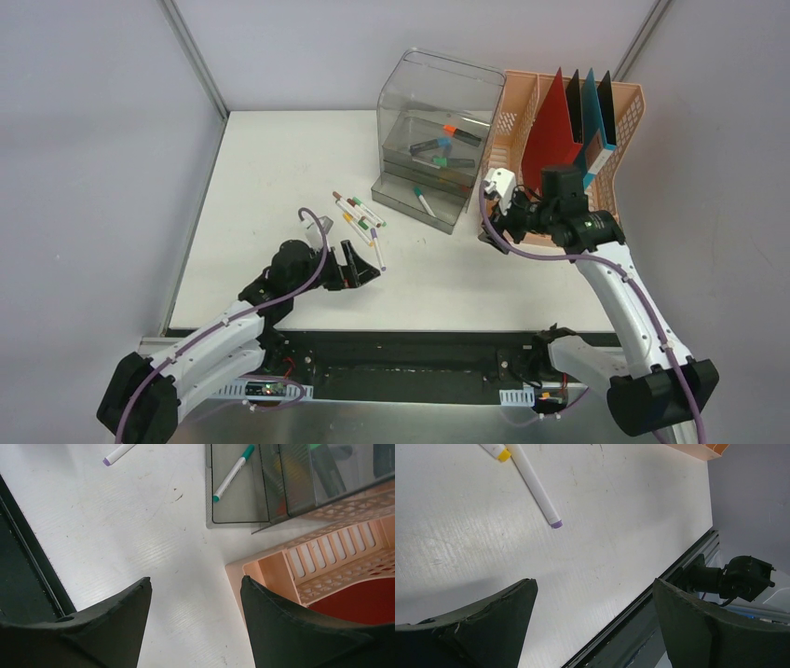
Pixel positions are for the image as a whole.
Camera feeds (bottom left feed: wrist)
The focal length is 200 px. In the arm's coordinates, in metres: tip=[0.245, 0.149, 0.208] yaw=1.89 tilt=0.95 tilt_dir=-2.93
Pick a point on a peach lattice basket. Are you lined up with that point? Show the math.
Peach lattice basket: at (279, 565)
Spot straight below the gripper: (181, 575)
Error right in the image ≈ 0.139 m
Error up in the image ≈ 0.015 m
Image right, in the arm's axes = (cos(yaw), sin(yaw)) = (cos(1.89), sin(1.89)) = (-0.314, 0.949)
Image up, in the arm's axes = (-sin(yaw), cos(yaw)) = (-0.949, -0.314)
Move = error right * image right + error up * image up = 0.139 * (-0.314, 0.949) + 0.015 * (-0.949, -0.314) = (-0.058, 0.127) m
Goal = tip + move = (0.245, 0.149) + (-0.058, 0.127) = (0.187, 0.276) m
Length of the move = sqrt((-0.058)^2 + 0.127^2) = 0.140 m
Lined up (within 0.02 m)? 0.140 >= 0.02, so no
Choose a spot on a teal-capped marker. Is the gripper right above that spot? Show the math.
Teal-capped marker: at (233, 473)
Spot straight below the gripper: (181, 575)
Error right in the image ≈ 0.087 m
Error up in the image ≈ 0.174 m
Image right, in the arm's axes = (cos(yaw), sin(yaw)) = (cos(1.89), sin(1.89)) = (-0.314, 0.949)
Image up, in the arm's axes = (-sin(yaw), cos(yaw)) = (-0.949, -0.314)
Move = error right * image right + error up * image up = 0.087 * (-0.314, 0.949) + 0.174 * (-0.949, -0.314) = (-0.192, 0.028) m
Goal = tip + move = (0.245, 0.149) + (-0.192, 0.028) = (0.053, 0.177) m
Length of the move = sqrt((-0.192)^2 + 0.028^2) = 0.194 m
Lined up (within 0.02 m)? 0.194 >= 0.02, so no
